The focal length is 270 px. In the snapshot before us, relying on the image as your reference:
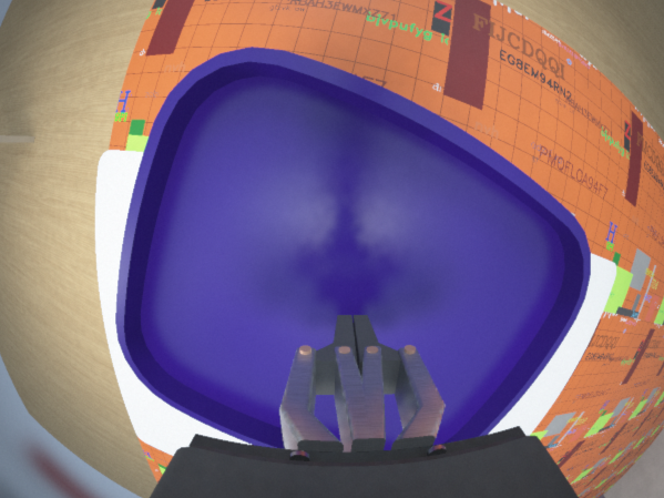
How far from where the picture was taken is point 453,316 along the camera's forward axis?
146 millimetres

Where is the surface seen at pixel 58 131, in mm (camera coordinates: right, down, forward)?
(-1690, -722, 960)

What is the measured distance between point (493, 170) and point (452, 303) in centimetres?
7.6

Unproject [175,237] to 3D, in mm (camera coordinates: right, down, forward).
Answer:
(-89, -6, 138)

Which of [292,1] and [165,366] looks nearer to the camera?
[292,1]

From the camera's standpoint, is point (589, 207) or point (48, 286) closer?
point (589, 207)

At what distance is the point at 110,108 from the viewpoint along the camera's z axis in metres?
0.94

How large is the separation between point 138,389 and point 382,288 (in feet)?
0.74

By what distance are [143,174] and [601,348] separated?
38.3 centimetres

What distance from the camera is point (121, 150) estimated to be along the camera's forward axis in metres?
0.13

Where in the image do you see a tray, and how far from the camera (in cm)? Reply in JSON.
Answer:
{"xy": [328, 231], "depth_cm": 13.6}

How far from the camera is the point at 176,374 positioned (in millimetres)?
164

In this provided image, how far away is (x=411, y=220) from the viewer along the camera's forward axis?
0.13m

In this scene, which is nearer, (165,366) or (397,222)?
(397,222)

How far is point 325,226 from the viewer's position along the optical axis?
13.5 centimetres

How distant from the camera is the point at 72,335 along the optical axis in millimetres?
1308

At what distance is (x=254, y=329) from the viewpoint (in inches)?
5.93

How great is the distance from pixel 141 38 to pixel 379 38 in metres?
0.15
